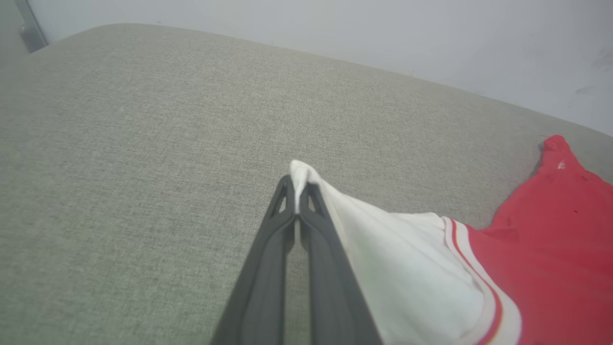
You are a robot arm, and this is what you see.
[request] Let me know the depth of the point at <50, 173>.
1. 0.158 m
2. 0.073 m
3. 0.108 m
4. 0.233 m
[reply] 1
[request] What's the distance from my viewpoint to the point at <543, 61>?
1. 0.559 m
2. 0.329 m
[reply] 1
[request] Estimate the true distance between the point at <50, 173> and the point at <235, 144>.
1. 0.274 m
2. 0.134 m
3. 0.065 m
[reply] 2
